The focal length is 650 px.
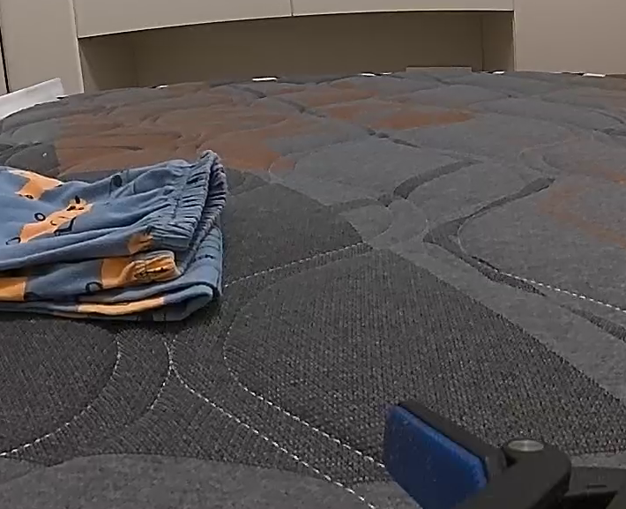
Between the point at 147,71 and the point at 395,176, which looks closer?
the point at 395,176

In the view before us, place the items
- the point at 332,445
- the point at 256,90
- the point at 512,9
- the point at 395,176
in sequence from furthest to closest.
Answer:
1. the point at 512,9
2. the point at 256,90
3. the point at 395,176
4. the point at 332,445

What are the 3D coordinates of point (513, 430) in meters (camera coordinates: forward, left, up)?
(0.223, -0.075, -0.062)

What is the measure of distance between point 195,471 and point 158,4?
6.279 feet

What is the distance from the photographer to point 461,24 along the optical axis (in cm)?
215.1

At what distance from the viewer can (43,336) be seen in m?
0.297

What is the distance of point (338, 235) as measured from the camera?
1.428ft

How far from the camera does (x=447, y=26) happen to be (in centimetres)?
216.0

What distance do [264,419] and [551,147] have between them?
1.819ft

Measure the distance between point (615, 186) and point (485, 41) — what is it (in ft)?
5.861

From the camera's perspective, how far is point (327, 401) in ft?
0.835

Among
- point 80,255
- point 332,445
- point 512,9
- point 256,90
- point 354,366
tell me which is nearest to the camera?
point 332,445

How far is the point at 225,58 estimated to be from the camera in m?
2.285

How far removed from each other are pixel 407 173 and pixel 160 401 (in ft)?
1.256

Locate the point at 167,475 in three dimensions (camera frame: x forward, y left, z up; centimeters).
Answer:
(21.2, 4.8, -7.7)

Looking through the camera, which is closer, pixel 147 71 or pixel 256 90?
pixel 256 90

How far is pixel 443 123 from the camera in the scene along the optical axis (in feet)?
2.712

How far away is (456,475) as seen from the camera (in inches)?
4.09

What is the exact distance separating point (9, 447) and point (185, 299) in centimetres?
12.5

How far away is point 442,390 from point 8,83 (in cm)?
213.1

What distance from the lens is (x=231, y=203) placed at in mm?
521

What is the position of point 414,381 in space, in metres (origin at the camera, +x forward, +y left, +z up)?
(0.258, -0.042, -0.051)
